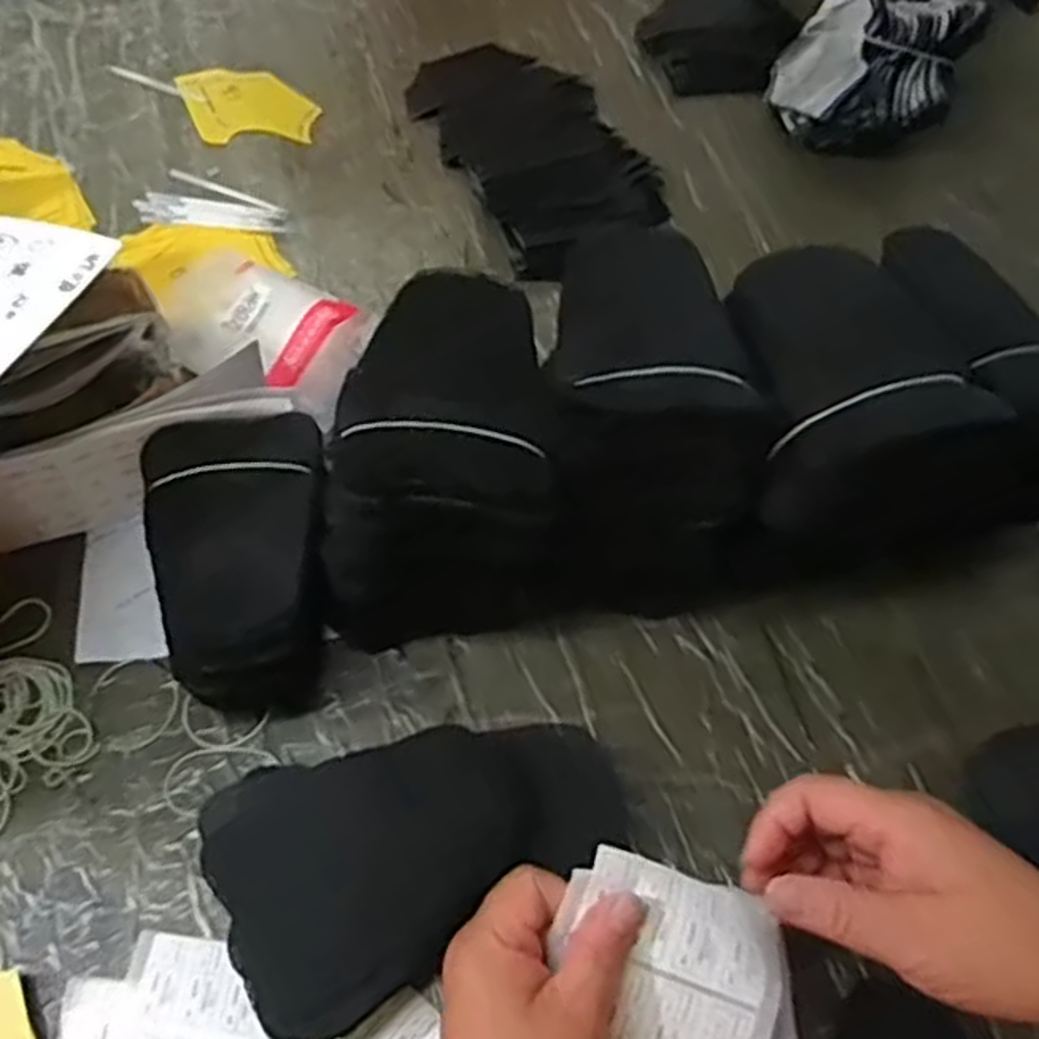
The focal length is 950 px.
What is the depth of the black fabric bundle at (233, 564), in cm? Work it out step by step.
Edge pixels: (231, 418), (243, 716)
Actual size ≈ 17.5 cm
Size in the image = √((243 - 231)² + (716 - 418)²) = 298 px
Distance from the camera = focal length × actual size / size in the image = 950 × 17.5 / 298 = 55.8 cm
